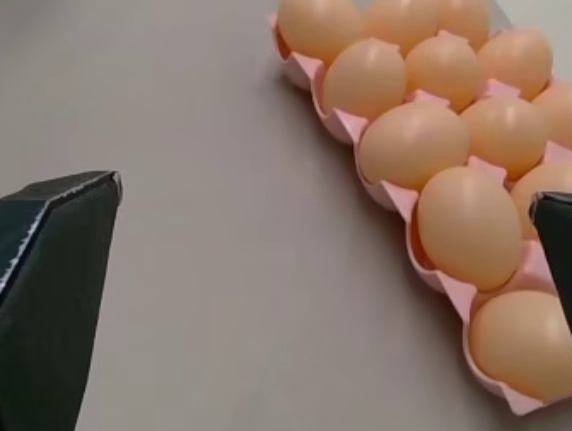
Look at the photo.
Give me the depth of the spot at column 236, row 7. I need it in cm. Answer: 39.8 cm
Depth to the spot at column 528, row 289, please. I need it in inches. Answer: 10.2 in
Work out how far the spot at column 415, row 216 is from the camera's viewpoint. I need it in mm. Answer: 274 mm
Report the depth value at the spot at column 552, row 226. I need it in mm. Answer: 98 mm
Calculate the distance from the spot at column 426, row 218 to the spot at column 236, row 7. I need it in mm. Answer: 201 mm
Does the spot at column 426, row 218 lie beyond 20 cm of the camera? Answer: yes
